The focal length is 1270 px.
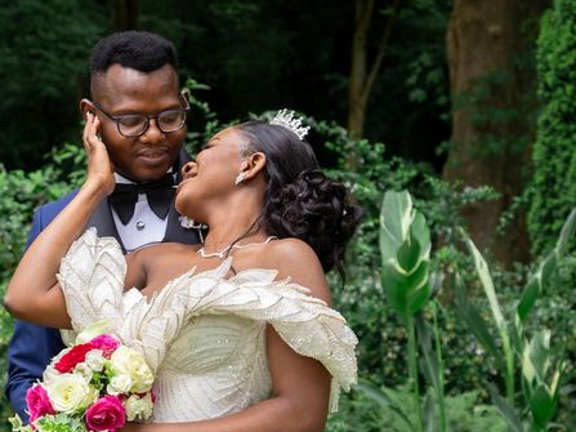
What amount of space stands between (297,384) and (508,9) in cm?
936

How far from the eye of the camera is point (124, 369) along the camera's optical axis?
2.54 m

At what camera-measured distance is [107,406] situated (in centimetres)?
254

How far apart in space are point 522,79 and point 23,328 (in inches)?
355

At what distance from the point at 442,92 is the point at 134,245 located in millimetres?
13482

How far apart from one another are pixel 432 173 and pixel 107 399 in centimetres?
1248

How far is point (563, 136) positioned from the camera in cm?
749

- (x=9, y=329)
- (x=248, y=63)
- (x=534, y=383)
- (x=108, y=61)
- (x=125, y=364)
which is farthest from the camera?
(x=248, y=63)

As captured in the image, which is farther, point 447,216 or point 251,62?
point 251,62

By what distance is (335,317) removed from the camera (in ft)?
8.65

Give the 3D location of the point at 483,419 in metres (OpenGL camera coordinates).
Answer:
(0.95, -0.99, -6.14)

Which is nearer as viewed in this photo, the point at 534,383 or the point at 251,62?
the point at 534,383

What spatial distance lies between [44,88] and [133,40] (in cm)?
1291

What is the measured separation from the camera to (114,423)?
8.39 feet

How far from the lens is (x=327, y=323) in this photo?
103 inches

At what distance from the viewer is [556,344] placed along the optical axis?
267 inches

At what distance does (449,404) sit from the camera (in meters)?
6.20

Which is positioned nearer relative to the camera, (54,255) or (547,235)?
(54,255)

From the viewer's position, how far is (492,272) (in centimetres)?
712

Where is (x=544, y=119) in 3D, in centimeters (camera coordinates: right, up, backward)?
(155, 59, -768)

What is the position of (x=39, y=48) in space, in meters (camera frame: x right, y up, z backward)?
(-3.12, 2.10, -15.93)

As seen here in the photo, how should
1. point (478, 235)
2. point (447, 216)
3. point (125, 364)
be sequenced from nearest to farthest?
point (125, 364) → point (447, 216) → point (478, 235)

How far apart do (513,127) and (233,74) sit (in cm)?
720
